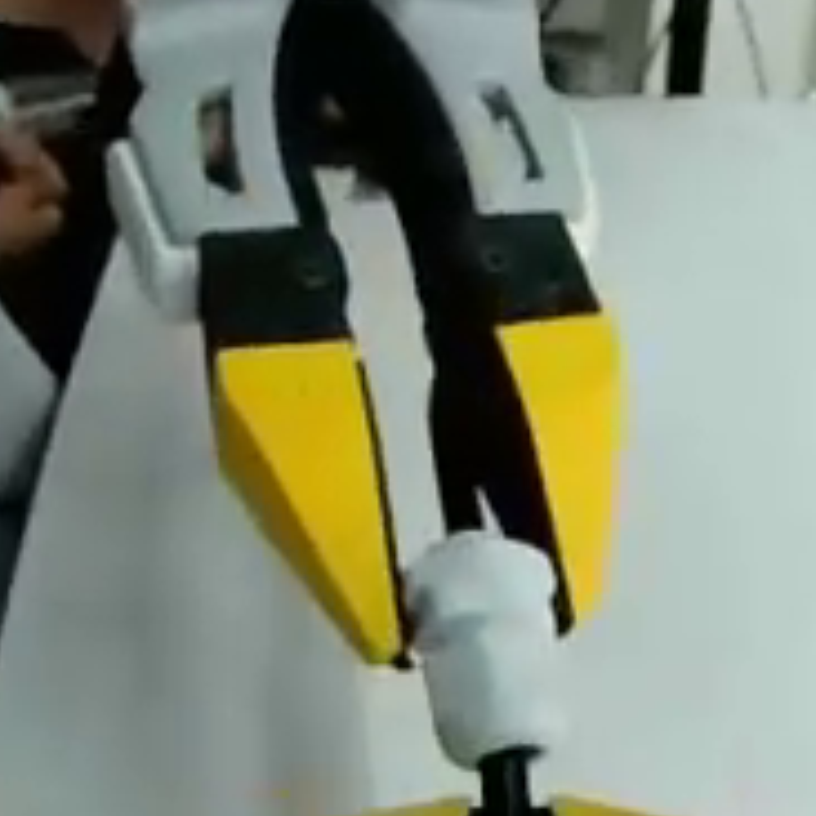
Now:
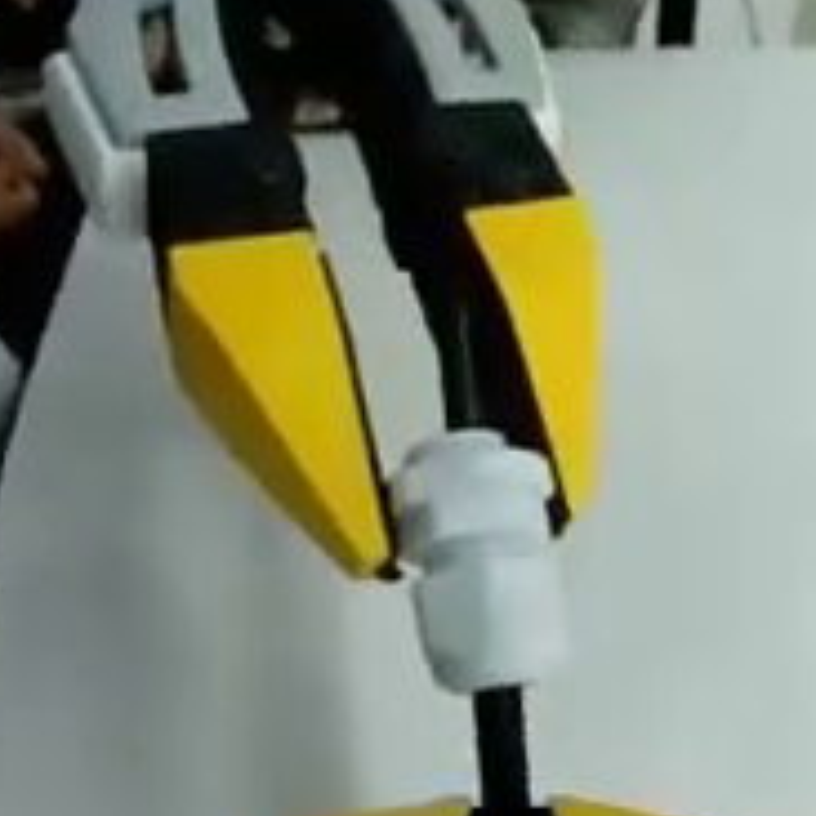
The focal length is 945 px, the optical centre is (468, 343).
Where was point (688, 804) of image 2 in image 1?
[688, 805]
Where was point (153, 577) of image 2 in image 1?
[184, 584]
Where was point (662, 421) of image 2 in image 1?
[667, 454]
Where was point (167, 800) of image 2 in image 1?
[195, 792]
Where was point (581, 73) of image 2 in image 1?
[596, 119]
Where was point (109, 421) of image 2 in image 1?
[141, 436]
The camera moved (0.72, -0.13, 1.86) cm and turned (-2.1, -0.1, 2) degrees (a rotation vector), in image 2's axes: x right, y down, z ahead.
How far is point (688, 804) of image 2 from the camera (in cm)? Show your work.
Same point in image 1: (688, 805)
Lens distortion: too large to triangulate
Depth ≈ 20.1 cm
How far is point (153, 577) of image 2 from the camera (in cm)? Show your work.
Same point in image 1: (184, 584)
Lens distortion: too large to triangulate
Depth ≈ 25.7 cm
